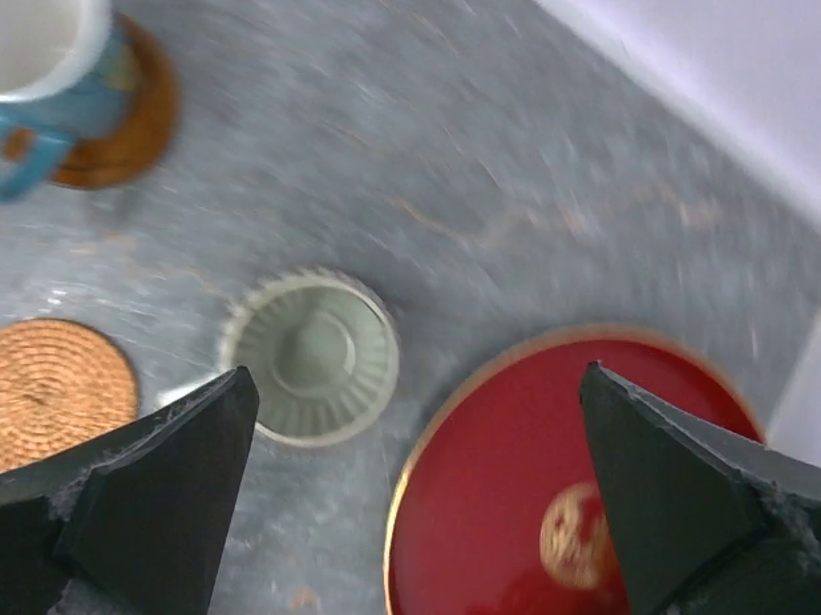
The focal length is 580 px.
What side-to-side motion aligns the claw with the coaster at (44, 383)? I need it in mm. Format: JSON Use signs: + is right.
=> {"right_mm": -221}
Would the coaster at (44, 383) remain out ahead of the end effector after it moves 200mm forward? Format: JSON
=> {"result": false}
